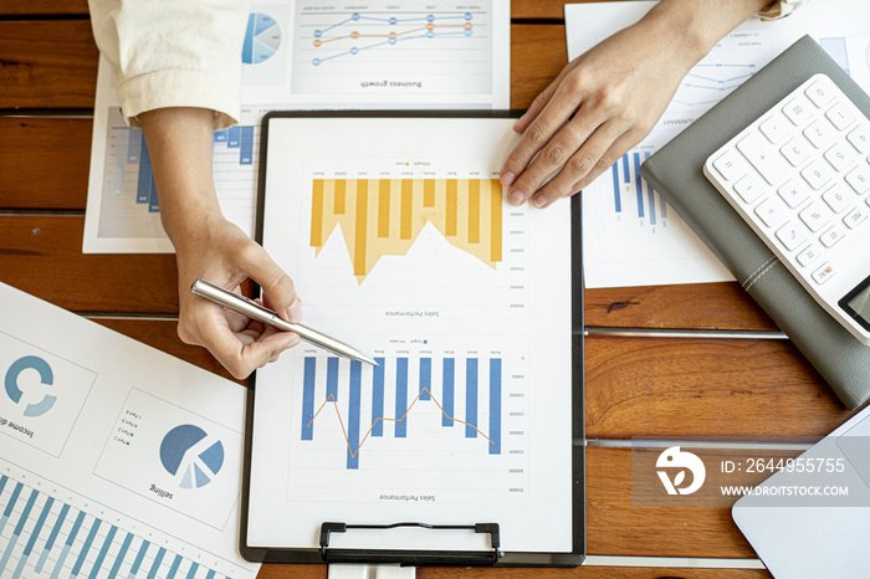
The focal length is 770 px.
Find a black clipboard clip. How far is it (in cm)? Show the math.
Pixel: (410, 556)
Endpoints: (321, 544), (497, 547)
Span in the image = sqrt((497 - 321)^2 + (547 - 544)^2) = 176 px
Physical span: about 12.0 cm
Distance = focal length * physical span / span in the image = 770 * 12.0 / 176 = 52.5 cm
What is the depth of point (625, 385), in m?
0.550
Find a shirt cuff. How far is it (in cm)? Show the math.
Pixel: (180, 95)
Endpoints: (117, 91), (239, 98)
Span in the image = sqrt((239 - 117)^2 + (98 - 91)^2) = 122 px
Physical span: about 8.6 cm
Distance = focal length * physical span / span in the image = 770 * 8.6 / 122 = 54.3 cm
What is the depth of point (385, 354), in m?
0.551
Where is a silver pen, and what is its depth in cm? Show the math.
Pixel: (275, 319)
Endpoints: (193, 285), (377, 364)
Span in the image = sqrt((377 - 193)^2 + (364 - 285)^2) = 200 px
Physical span: about 13.0 cm
Distance = focal length * physical span / span in the image = 770 * 13.0 / 200 = 50.0 cm
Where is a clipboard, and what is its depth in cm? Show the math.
Pixel: (415, 360)
Endpoints: (389, 114), (426, 562)
Span in the image = sqrt((426 - 389)^2 + (562 - 114)^2) = 450 px
Physical span: about 31.9 cm
Distance = focal length * physical span / span in the image = 770 * 31.9 / 450 = 54.6 cm
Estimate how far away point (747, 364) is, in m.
0.549
